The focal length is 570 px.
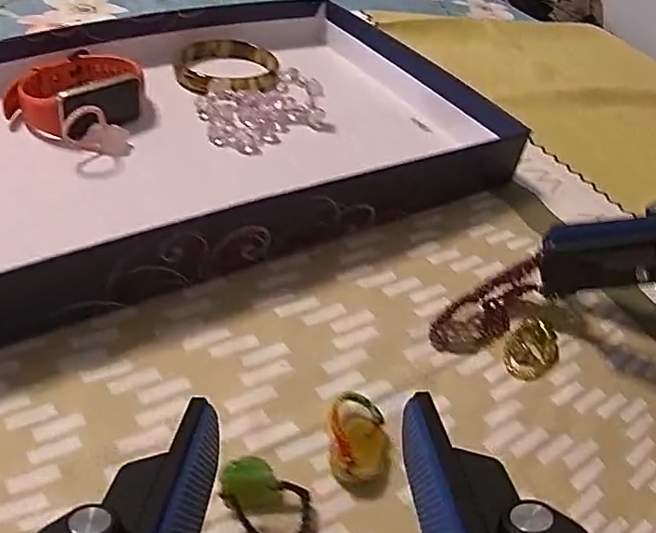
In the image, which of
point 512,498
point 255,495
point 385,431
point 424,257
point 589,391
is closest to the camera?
point 512,498

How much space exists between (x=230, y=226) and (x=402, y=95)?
0.609 ft

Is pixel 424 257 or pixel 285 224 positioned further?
pixel 424 257

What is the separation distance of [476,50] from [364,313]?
11.93 inches

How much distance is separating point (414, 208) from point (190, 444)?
0.170 meters

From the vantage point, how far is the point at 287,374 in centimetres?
17.9

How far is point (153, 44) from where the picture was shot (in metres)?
0.311

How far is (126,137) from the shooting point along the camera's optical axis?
24.9 centimetres

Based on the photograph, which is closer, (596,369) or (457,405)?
(457,405)

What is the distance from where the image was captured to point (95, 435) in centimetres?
15.0

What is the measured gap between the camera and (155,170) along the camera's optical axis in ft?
0.792

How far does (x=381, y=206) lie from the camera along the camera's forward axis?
232 mm

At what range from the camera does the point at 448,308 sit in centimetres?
20.9

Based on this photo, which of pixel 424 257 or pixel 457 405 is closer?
pixel 457 405

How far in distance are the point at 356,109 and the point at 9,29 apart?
0.368 m

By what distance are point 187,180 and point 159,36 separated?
128mm

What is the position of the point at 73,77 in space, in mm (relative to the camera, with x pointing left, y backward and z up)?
(138, -279, 103)

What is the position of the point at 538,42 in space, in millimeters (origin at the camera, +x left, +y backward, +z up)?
(-193, -472, 204)

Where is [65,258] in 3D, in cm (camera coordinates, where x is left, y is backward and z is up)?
(7.7, -15.7, 0.2)

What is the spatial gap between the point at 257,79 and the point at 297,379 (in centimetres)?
18.7

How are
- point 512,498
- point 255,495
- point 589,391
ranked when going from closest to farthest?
point 512,498 < point 255,495 < point 589,391

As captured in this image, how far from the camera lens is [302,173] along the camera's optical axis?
10.16 inches

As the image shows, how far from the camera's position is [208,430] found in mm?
110
